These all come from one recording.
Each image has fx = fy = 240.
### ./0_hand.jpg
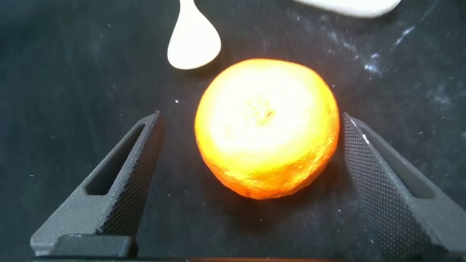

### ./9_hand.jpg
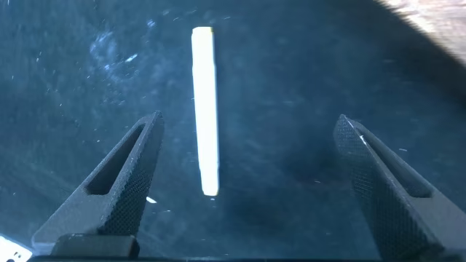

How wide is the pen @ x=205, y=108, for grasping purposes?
Roughly 20 millimeters.
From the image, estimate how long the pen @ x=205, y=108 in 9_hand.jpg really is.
I'd say 153 millimeters.
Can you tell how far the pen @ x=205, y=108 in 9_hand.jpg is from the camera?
Maybe 205 millimeters.
